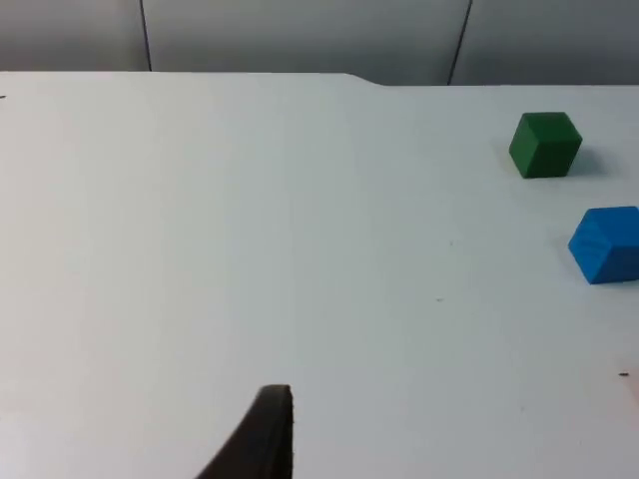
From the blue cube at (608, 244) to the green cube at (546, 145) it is 6 inches.
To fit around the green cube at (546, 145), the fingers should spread 3 inches.
